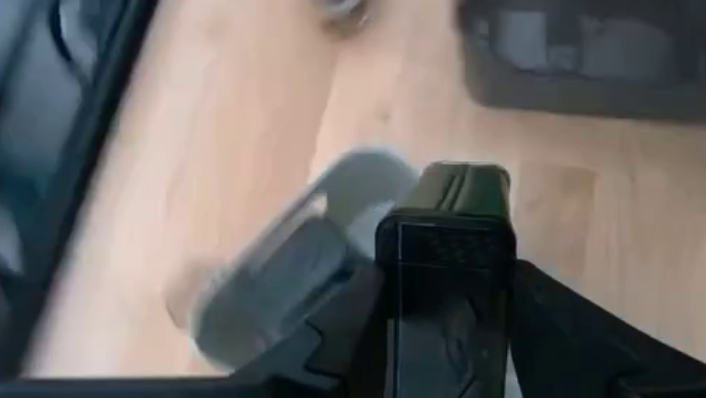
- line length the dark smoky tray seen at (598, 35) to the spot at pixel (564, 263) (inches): 6
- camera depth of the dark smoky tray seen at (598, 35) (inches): 12
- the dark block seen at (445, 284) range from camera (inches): 4
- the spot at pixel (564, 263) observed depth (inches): 11
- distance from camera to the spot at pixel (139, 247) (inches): 13
